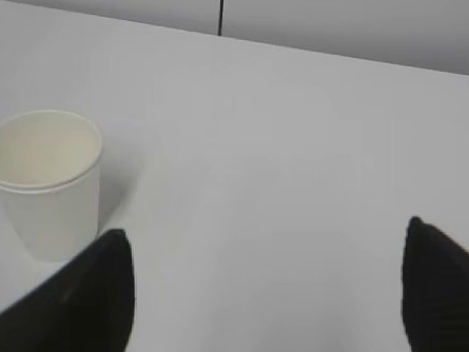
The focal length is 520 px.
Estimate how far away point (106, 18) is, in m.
0.622
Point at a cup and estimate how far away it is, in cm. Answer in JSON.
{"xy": [38, 159], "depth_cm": 35.4}
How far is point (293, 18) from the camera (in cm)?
62.7
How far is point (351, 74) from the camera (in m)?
0.605
